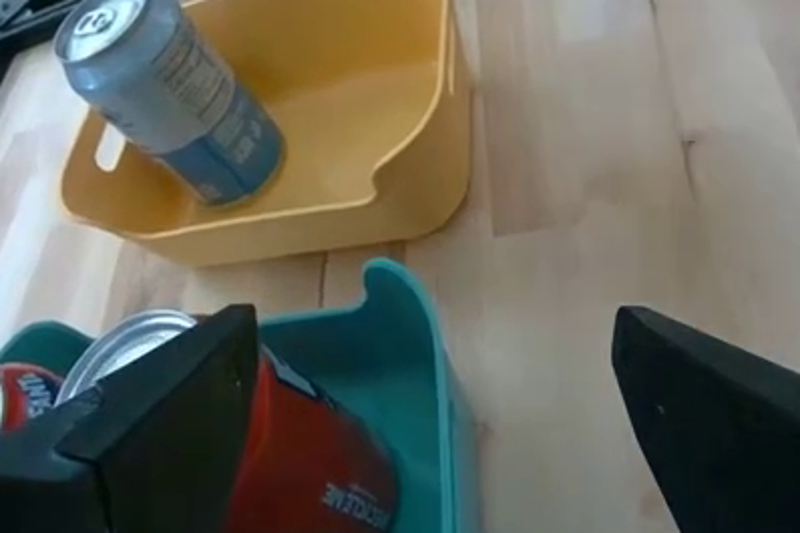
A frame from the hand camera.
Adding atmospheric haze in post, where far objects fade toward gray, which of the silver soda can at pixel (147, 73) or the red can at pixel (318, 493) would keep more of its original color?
The red can
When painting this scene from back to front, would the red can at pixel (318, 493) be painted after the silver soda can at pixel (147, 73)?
Yes
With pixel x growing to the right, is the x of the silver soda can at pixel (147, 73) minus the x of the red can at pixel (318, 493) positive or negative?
Negative
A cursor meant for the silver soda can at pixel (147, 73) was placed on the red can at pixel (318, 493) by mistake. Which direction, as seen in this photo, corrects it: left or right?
Left
